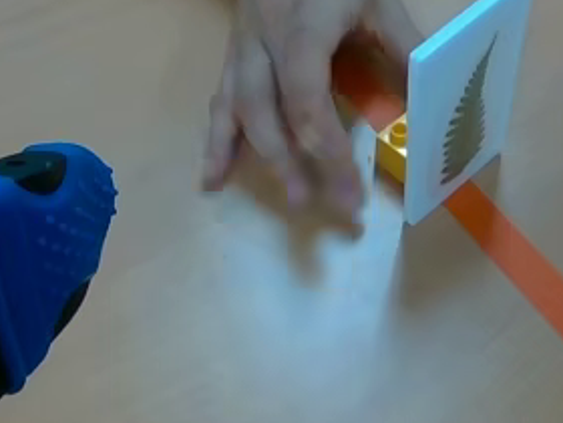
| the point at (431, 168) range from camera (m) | 0.318 |
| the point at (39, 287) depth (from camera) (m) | 0.100 |
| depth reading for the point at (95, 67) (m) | 0.399 |
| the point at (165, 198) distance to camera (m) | 0.357 |
